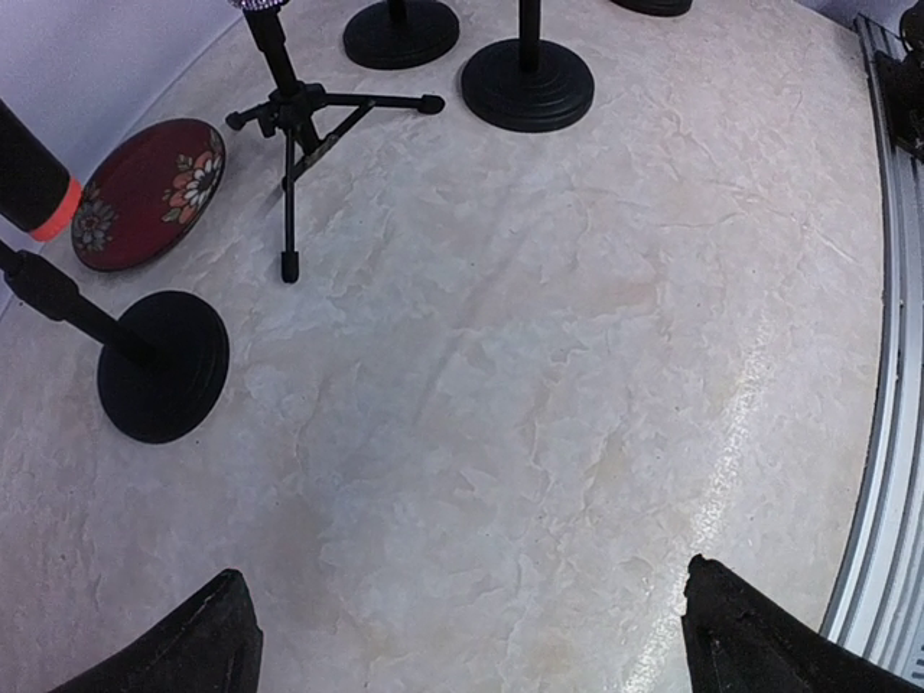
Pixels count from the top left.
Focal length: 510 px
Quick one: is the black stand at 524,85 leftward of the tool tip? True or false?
false
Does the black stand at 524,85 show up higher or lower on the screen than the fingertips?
In the frame, the black stand at 524,85 appears higher than the fingertips.
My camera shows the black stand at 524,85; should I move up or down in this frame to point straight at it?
In the picture, up.
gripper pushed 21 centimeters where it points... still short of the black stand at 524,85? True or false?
true
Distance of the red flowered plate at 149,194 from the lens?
I'd say 36.9 centimeters.
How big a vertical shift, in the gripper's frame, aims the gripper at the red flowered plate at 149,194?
A correction of 4.3 centimeters up.
